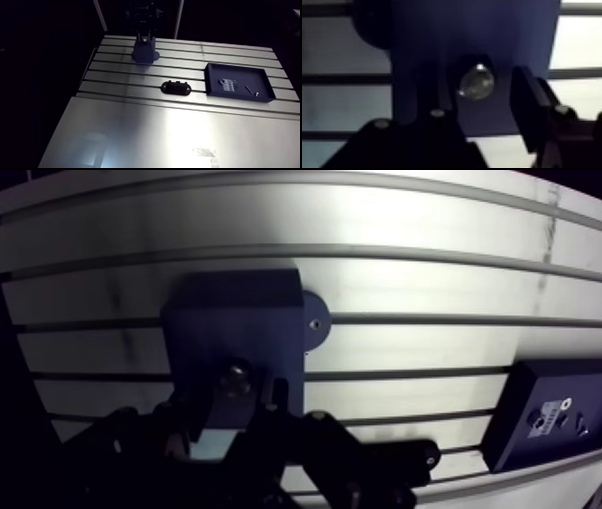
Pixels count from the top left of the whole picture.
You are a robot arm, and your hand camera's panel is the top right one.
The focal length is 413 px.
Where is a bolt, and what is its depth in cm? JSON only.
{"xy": [475, 79], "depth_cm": 17.8}
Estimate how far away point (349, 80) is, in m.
0.27
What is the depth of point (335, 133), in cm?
29.6
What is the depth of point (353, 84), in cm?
27.1
